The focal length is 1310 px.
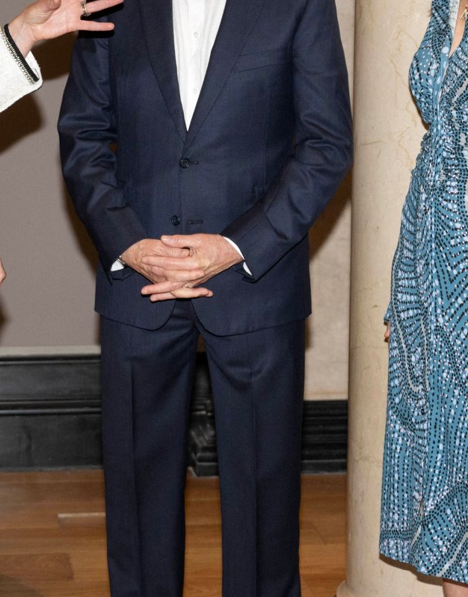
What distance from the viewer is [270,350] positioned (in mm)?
2761

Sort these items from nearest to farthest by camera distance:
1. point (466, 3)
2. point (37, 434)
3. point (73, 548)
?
point (466, 3)
point (73, 548)
point (37, 434)

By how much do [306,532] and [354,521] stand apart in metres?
1.20

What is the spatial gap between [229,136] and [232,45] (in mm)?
187

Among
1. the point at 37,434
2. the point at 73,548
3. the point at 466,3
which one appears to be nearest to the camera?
the point at 466,3

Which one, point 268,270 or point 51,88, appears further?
point 51,88

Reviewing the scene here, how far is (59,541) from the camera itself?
423 centimetres

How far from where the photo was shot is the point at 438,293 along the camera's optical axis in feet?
8.23

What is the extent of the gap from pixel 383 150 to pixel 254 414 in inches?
26.0

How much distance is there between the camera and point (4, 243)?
4.93m

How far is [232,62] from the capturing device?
2.69m

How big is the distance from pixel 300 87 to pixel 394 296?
1.56 feet

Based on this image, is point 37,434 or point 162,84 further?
point 37,434

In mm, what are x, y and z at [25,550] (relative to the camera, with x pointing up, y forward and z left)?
(-798, 4147, 659)

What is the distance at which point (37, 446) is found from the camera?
16.4 feet

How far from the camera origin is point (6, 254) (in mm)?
4927

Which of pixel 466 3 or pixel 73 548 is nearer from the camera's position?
pixel 466 3

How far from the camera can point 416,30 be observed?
285 centimetres

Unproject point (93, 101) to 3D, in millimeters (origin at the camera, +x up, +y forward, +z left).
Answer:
(424, 2813, 303)

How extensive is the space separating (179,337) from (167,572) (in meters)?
0.53

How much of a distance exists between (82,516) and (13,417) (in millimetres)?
677

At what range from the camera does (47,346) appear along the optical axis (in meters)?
5.02

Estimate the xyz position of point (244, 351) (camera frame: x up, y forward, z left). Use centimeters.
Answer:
(-11, 275, -2)
